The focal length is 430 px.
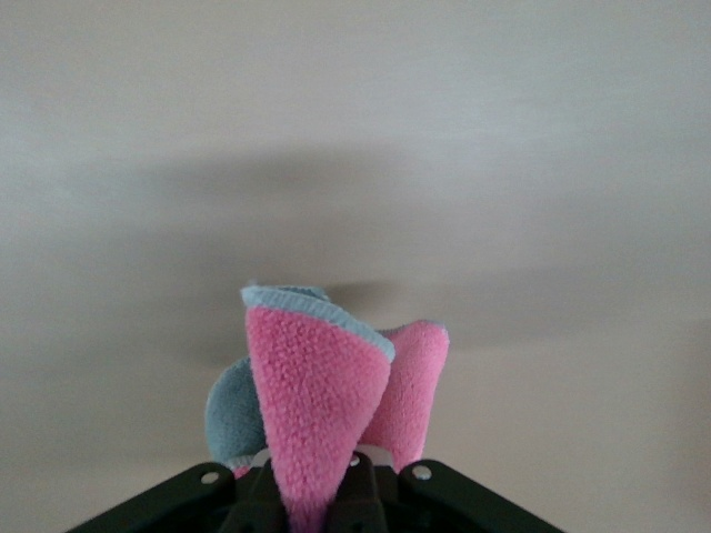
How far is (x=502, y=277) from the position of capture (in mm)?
355

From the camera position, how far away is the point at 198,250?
357mm

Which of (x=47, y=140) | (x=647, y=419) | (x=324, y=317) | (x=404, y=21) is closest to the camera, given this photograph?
(x=324, y=317)

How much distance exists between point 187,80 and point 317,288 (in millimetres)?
189

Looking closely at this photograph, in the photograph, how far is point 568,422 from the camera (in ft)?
1.270

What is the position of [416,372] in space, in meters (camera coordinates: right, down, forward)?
(0.027, 0.048, 0.197)

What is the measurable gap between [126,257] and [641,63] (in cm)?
42.9

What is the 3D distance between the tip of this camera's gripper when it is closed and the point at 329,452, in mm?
61

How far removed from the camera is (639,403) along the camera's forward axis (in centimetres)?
38.1

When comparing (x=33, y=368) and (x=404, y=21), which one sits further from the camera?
(x=33, y=368)

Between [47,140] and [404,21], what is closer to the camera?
[404,21]

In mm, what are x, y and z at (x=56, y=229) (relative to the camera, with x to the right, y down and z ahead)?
(-252, -33, 356)

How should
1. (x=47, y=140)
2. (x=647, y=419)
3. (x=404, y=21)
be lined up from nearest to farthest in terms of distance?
1. (x=404, y=21)
2. (x=47, y=140)
3. (x=647, y=419)

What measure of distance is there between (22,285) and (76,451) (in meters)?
0.168

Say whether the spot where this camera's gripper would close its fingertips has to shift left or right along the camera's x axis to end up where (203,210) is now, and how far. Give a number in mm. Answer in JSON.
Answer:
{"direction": "left", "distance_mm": 114}

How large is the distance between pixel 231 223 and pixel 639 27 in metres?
0.336

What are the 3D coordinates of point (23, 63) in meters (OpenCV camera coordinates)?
(-0.253, -0.155, 0.323)

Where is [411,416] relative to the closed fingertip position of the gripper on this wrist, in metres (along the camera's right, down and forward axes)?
(0.033, 0.003, 0.018)

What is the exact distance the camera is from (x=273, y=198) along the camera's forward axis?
1.127 ft

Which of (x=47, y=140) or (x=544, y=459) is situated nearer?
(x=47, y=140)

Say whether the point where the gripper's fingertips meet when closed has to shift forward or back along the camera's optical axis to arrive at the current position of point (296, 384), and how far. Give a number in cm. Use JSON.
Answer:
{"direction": "back", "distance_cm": 5.6}

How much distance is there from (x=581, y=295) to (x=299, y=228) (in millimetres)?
241

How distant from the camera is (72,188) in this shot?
0.346m

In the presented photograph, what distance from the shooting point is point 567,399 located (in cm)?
38.1

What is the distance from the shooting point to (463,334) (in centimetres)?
36.9

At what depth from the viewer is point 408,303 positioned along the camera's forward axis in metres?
0.363

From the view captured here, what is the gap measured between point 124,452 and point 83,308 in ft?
0.487
